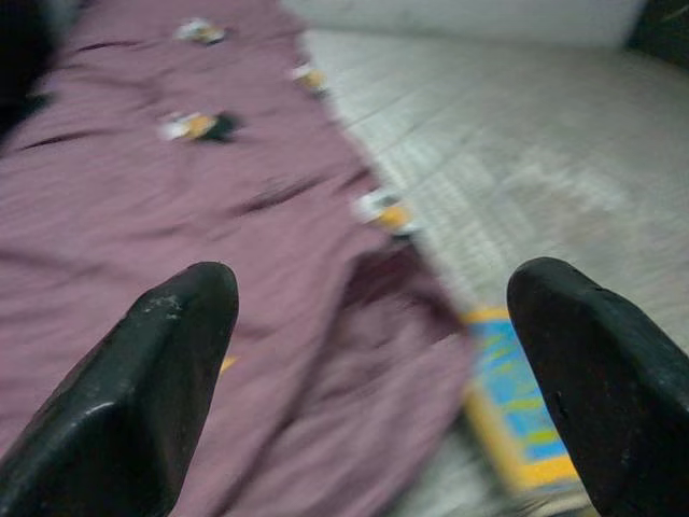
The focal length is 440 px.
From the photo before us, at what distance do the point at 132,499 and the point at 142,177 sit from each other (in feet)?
1.79

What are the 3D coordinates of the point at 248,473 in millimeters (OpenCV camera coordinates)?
(-52, 114, 235)

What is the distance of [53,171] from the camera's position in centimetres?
53.4

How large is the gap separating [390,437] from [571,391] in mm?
199

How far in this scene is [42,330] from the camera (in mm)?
339

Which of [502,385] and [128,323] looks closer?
[128,323]

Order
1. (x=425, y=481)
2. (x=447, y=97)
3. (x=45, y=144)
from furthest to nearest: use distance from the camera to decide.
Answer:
(x=447, y=97), (x=45, y=144), (x=425, y=481)

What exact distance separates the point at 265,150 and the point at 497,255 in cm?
34.2

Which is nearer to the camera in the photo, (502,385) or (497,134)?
(502,385)

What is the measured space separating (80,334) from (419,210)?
1.328 feet

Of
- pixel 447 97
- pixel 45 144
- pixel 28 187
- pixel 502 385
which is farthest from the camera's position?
pixel 447 97

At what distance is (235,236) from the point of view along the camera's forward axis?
0.46 metres

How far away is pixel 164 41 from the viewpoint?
908mm

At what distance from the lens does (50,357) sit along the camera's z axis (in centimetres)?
32.1

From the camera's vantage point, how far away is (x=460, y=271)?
0.49m

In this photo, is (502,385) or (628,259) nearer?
(502,385)

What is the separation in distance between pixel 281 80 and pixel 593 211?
1.918 feet

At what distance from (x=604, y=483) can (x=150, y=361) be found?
71 millimetres

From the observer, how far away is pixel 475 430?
31.5cm

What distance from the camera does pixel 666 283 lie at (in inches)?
20.34

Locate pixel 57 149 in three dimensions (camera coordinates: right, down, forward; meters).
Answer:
(-0.379, -0.144, 0.577)

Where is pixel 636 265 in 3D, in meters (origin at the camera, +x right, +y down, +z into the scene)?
(0.357, 0.008, 0.538)

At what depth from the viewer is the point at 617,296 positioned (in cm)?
7.4
